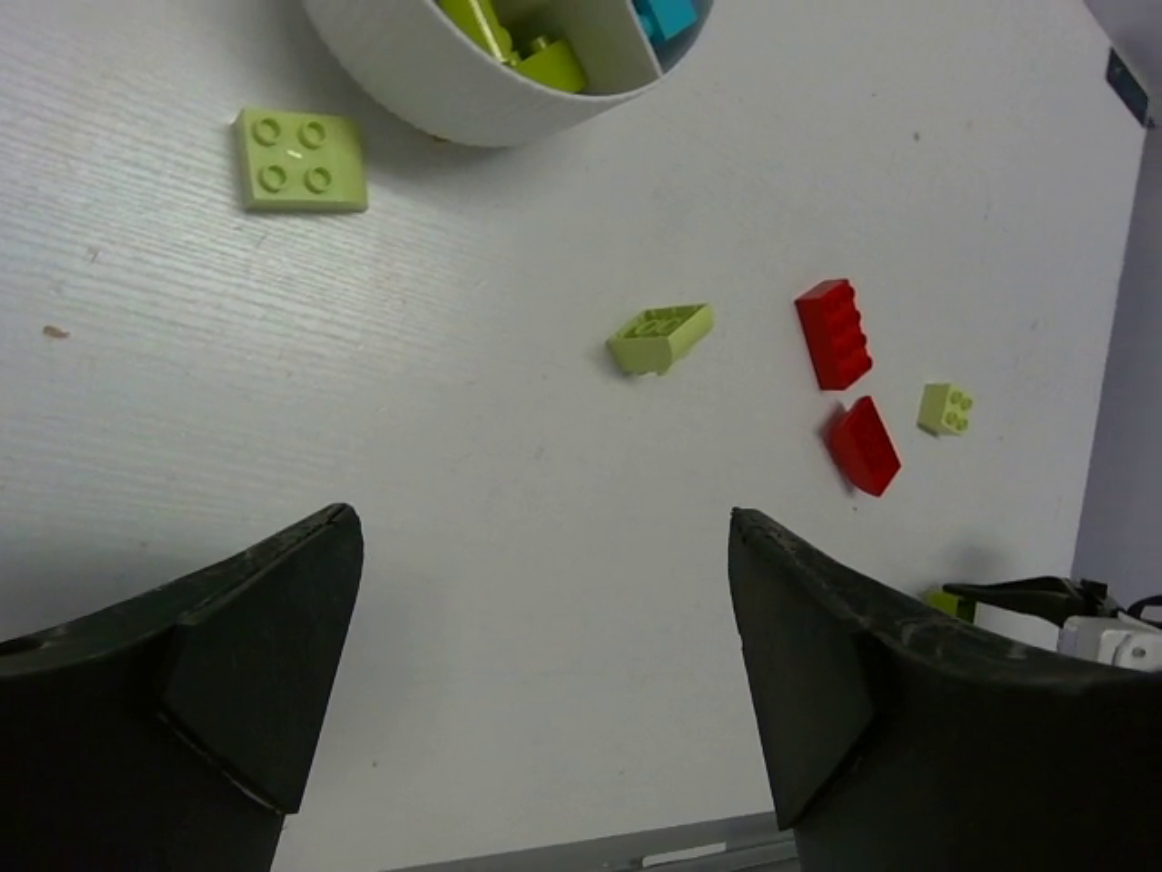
Is the lime-green brick located at (946, 407) nearer to the camera than the lime-green lego located at (300, 162), or the other way round?
A. the lime-green lego
B. the lime-green brick
=> A
Measured side to side, is the lime-green lego located at (300, 162) larger than 25 mm?
A. Yes
B. No
=> A
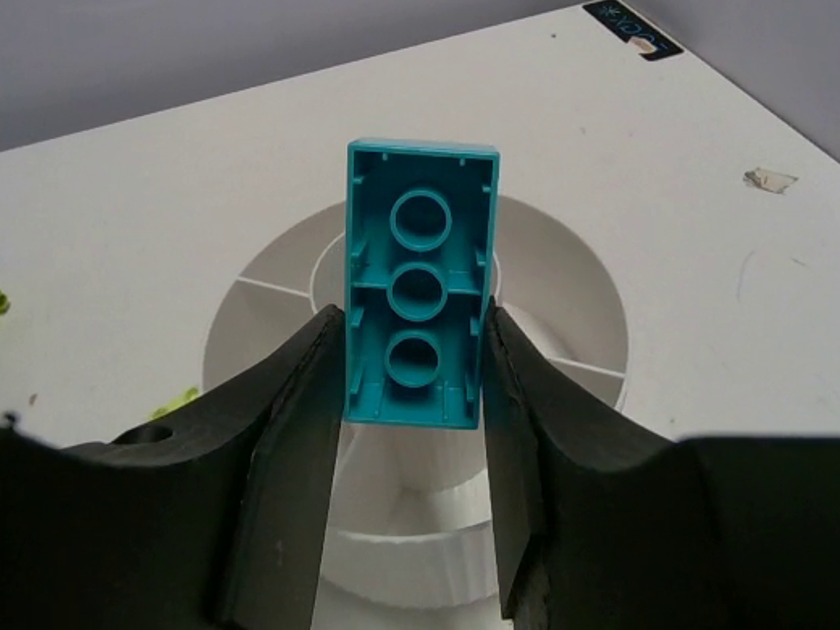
Measured side to side, is the cyan lego located at (420, 197) larger than 20 mm?
A. No
B. Yes
=> B
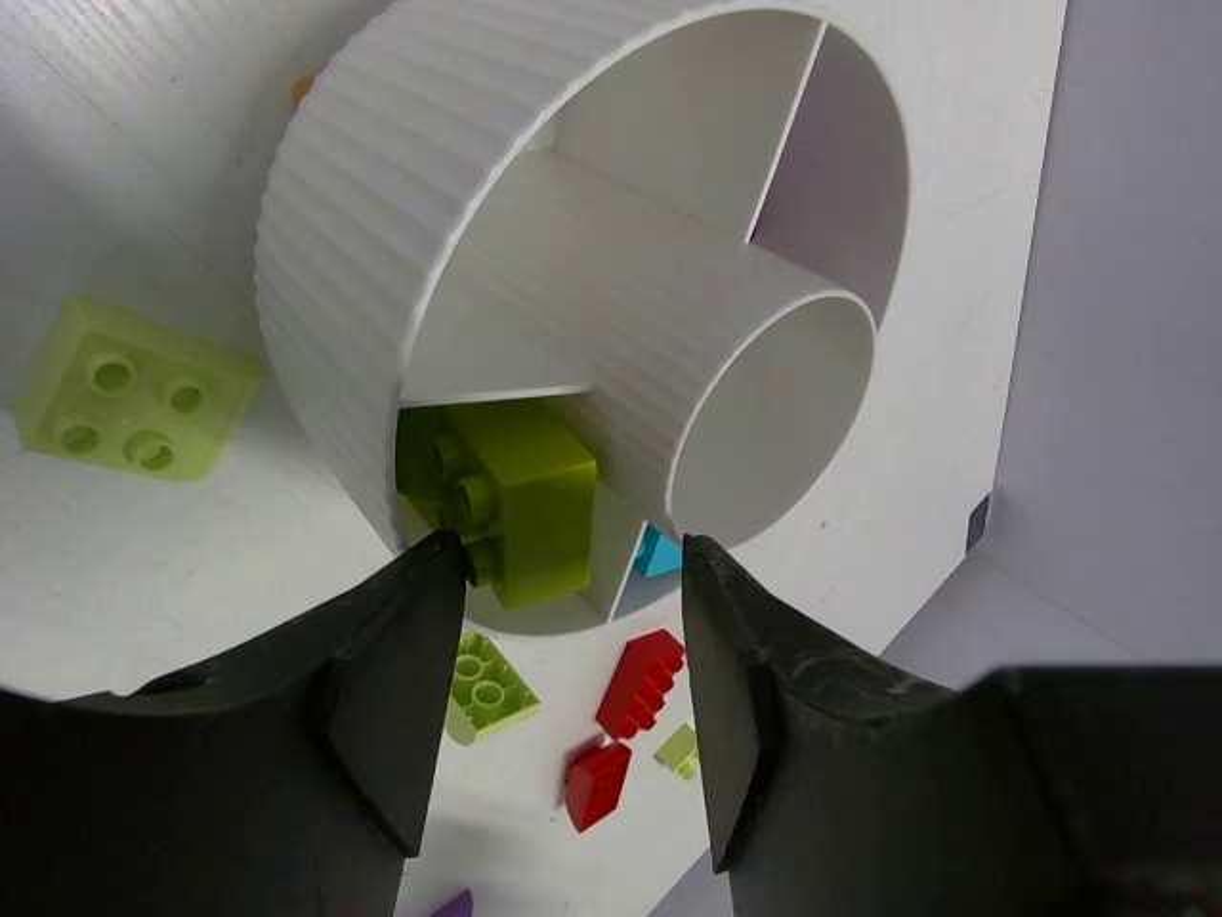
Measured side to side, is the red lego located at (652, 660) larger than 10 mm?
A. No
B. Yes
=> B
